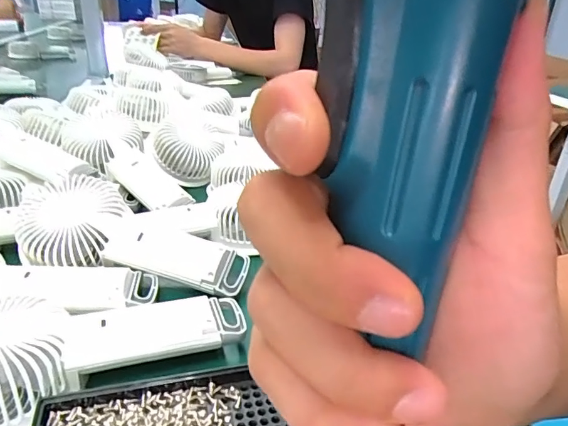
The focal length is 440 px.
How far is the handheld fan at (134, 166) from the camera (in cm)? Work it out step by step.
Endpoints: (74, 116), (194, 202)
Physical size ≈ 15.4 cm
Apparent size = √((194 - 74)² + (202 - 116)²) = 148 px
Distance = focal length × physical size / apparent size = 440 × 15.4 / 148 = 45.8 cm
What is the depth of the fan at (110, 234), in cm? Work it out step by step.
Endpoints: (16, 222), (250, 260)
Physical size ≈ 18.5 cm
Apparent size = √((250 - 16)² + (260 - 222)²) = 237 px
Distance = focal length × physical size / apparent size = 440 × 18.5 / 237 = 34.3 cm
